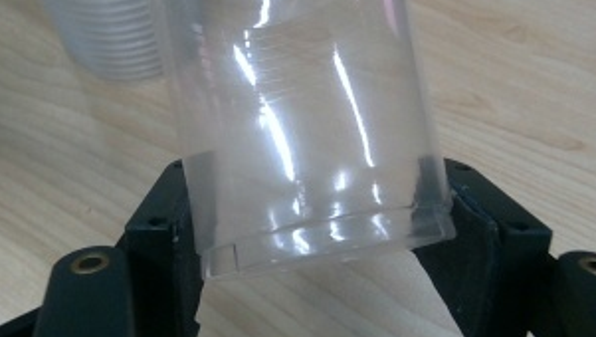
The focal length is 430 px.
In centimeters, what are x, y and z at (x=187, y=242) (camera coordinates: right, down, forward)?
(-2.0, 1.3, 7.6)

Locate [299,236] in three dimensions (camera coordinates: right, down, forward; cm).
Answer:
(0.0, 1.1, 7.2)

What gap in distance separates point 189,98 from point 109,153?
12.3 cm

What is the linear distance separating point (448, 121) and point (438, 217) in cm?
14.3

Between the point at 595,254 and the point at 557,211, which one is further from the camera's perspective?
the point at 557,211

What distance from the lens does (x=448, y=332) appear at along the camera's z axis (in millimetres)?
164

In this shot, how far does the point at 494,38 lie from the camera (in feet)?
0.80

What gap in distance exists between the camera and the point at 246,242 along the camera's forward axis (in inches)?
2.86

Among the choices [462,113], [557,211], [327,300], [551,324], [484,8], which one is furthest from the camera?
[484,8]

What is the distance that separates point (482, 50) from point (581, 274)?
0.650 feet

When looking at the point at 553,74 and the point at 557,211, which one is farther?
the point at 553,74

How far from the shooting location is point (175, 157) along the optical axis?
0.616 ft

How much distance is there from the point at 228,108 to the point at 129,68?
0.456 ft

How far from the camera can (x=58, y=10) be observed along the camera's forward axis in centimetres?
17.0

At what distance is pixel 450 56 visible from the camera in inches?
9.23

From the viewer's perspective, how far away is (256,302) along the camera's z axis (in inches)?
6.35

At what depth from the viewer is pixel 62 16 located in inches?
6.81
